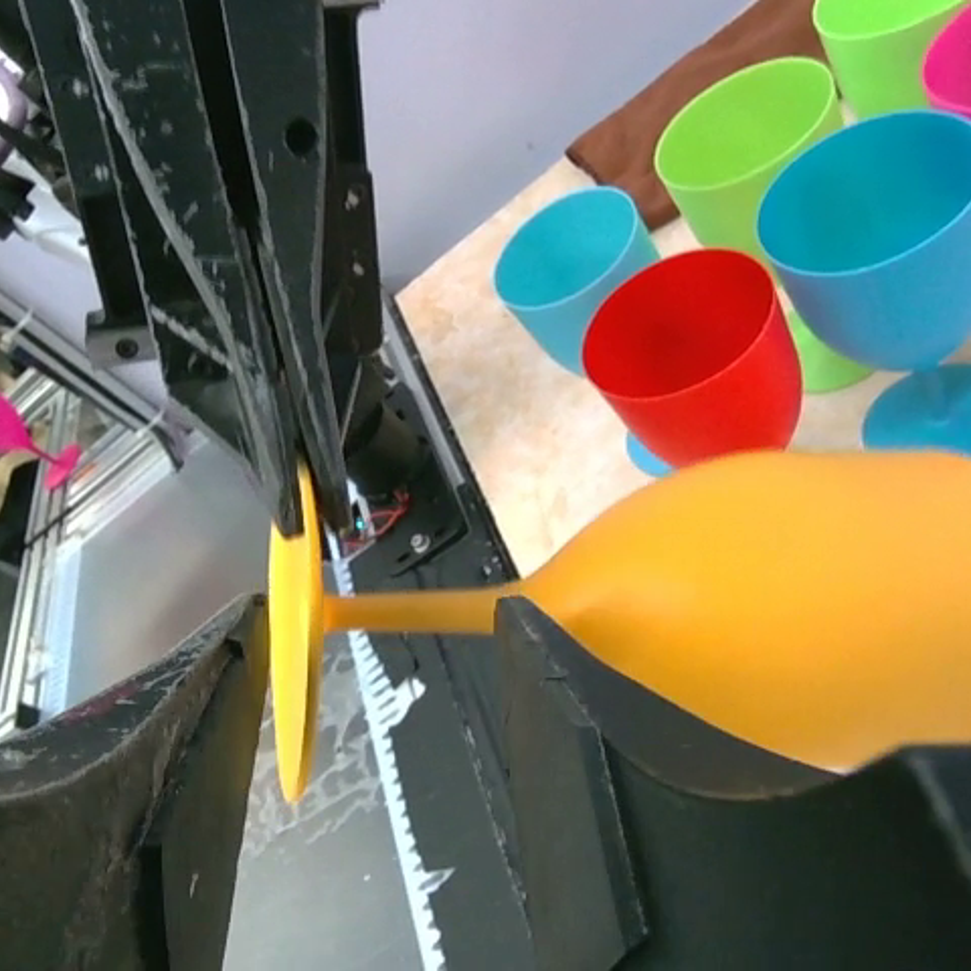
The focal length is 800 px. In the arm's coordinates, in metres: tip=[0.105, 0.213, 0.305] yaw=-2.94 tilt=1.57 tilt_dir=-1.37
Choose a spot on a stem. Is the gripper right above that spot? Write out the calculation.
Stem: pixel (425, 601)
Where the gripper would land: (800, 905)
Gap right in the image ≈ -0.005 m
Gap up in the image ≈ 0.013 m
Image right, in the arm's axes = (cos(yaw), sin(yaw)) = (cos(-2.94), sin(-2.94)) = (-0.980, -0.200)
Image up, in the arm's axes = (-sin(yaw), cos(yaw)) = (0.200, -0.980)
Move = gap right * image right + gap up * image up = -0.005 * (-0.980, -0.200) + 0.013 * (0.200, -0.980) = (0.007, -0.012) m
Target = tip + move = (0.105, 0.213) + (0.007, -0.012) = (0.112, 0.201) m
Distance to move = sqrt(0.007^2 + (-0.012)^2) = 0.014 m
Lined up (within 0.02 m)? 0.014 < 0.02, so yes
